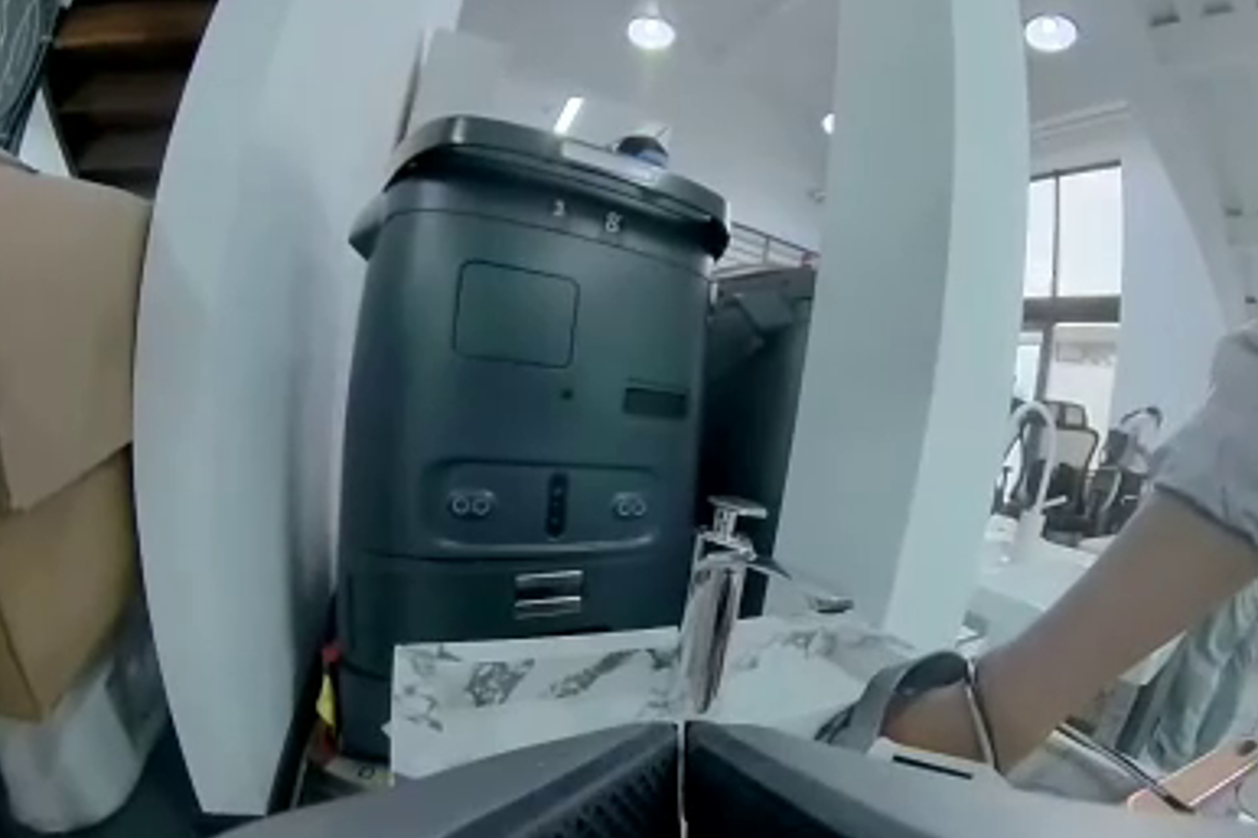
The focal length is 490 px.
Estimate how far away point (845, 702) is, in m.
0.418
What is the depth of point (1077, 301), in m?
3.886
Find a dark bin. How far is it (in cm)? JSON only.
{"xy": [516, 405], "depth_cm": 63.7}
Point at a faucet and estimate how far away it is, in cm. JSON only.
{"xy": [715, 591], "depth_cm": 35.6}
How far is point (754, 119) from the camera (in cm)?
411.1
